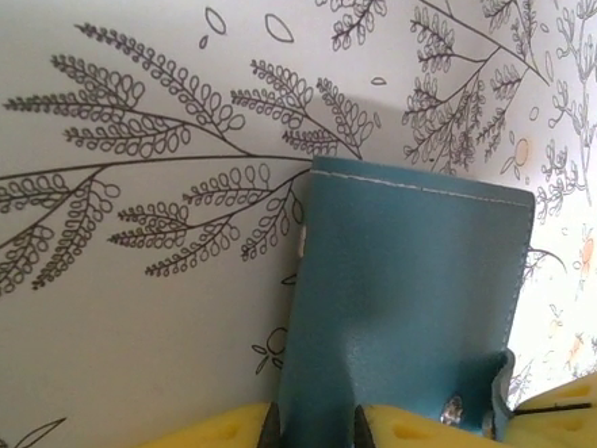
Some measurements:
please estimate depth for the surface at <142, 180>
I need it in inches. 3.1 inches
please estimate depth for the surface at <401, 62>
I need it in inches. 4.6 inches
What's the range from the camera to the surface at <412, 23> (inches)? 4.6 inches
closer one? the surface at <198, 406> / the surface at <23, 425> the surface at <23, 425>
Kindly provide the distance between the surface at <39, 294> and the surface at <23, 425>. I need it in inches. 0.7 inches
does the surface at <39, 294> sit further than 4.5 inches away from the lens no
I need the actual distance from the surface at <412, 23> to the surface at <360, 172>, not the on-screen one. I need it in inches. 2.0 inches
